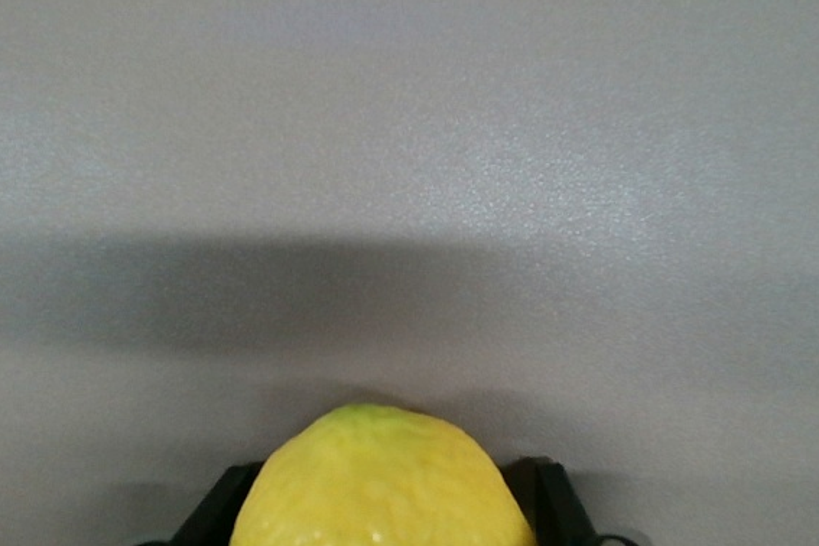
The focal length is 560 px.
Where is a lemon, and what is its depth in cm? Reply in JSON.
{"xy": [380, 516], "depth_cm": 10.6}
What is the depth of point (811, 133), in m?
0.144
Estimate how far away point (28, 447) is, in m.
0.148
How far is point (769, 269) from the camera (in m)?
0.146
